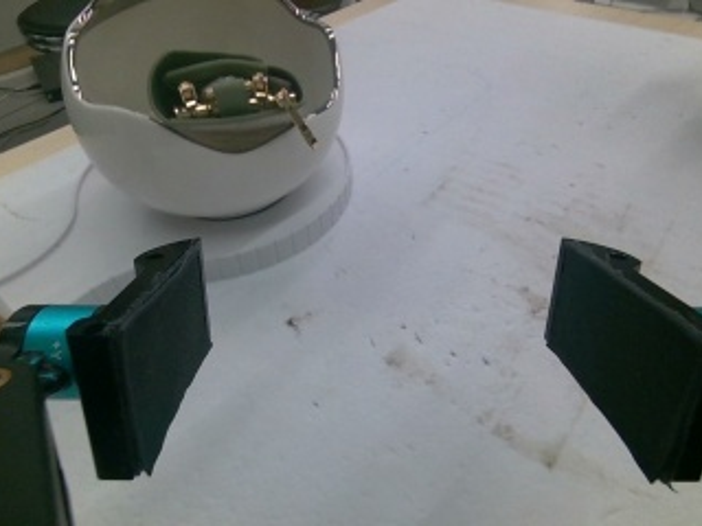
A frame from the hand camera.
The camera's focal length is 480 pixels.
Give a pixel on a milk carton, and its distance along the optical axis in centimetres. Not found.
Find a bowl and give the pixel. <202, 165>
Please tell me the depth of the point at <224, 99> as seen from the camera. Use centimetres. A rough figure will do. 19 cm.
